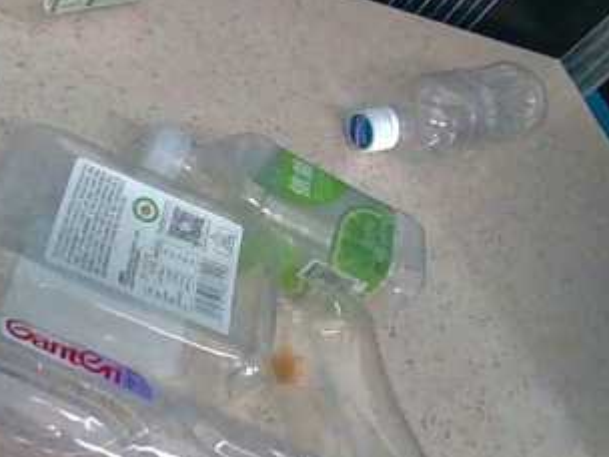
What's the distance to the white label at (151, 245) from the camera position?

338 millimetres

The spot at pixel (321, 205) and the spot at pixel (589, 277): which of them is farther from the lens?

the spot at pixel (589, 277)

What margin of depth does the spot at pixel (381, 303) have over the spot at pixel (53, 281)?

129 millimetres

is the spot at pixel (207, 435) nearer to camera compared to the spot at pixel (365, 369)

yes

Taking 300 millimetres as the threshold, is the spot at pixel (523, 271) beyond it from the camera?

yes

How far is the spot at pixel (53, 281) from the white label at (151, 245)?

51 millimetres

